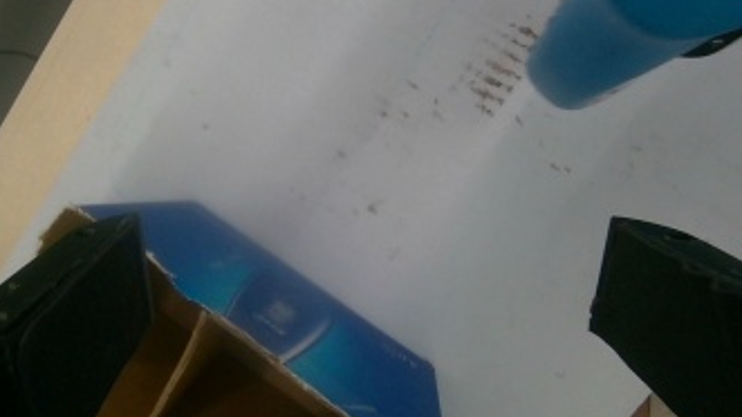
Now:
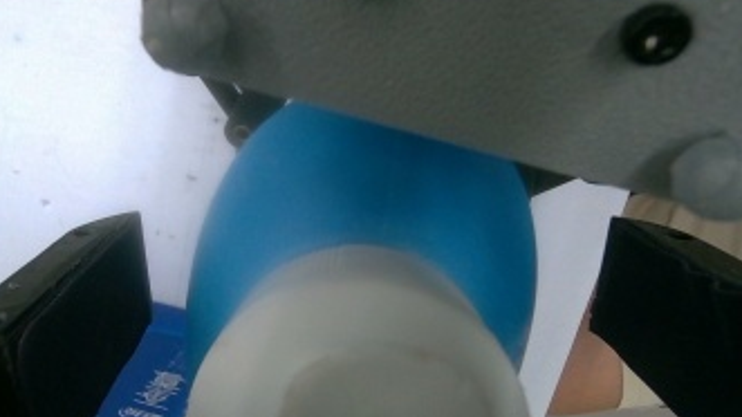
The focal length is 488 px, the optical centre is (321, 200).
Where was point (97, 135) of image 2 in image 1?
[288, 88]
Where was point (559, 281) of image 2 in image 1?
hidden
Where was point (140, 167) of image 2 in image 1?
[315, 127]
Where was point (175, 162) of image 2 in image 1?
[348, 132]
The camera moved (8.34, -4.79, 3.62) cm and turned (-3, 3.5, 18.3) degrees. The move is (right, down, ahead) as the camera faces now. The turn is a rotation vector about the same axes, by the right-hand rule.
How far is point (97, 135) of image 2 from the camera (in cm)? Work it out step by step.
Same point in image 1: (288, 88)
Lens distortion: small
Corrected for the turn = (288, 88) rotated by (3, -3.5, -18.3) degrees = (219, 81)
Disparity in x = 219 - 97 = 122 px
Pixels from centre = 219 - 321 = -102 px
Depth = (focal length * move right - pixels from centre * move ahead) / disparity = (488 * 8.34 - (-102) * 3.62) / 122 = (4069.92 - (-369.24)) / 122 = 4439.16 / 122 = 36.4 cm
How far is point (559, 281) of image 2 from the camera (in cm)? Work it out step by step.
Same point in image 1: hidden, so can't triangulate
Estimated depth ≈ 35.9 cm
